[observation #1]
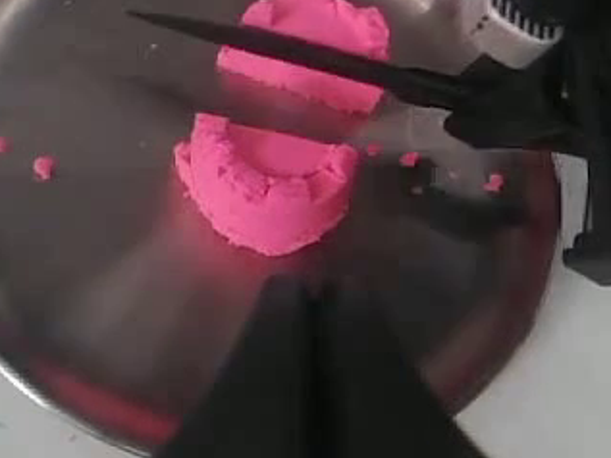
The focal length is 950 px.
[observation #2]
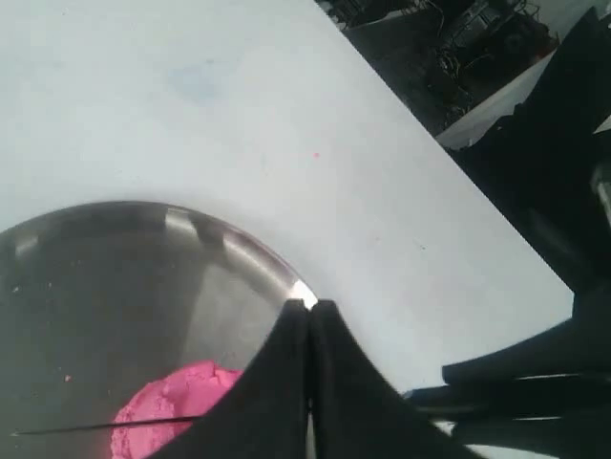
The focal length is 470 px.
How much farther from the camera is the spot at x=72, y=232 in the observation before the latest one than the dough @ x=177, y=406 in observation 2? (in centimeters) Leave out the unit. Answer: 13.9
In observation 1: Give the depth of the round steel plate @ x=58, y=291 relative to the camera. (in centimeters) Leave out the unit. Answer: 34.8
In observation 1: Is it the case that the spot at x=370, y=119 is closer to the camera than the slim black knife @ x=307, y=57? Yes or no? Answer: no
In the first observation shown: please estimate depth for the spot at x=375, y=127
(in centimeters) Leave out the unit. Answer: 41.4
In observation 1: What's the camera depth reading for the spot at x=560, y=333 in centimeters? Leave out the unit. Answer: 39.0
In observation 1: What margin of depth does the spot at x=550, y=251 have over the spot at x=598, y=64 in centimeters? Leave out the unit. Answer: 13.0
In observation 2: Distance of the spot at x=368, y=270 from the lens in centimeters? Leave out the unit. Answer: 41.8
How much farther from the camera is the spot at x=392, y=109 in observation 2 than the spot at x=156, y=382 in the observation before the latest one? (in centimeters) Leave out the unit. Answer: 29.1
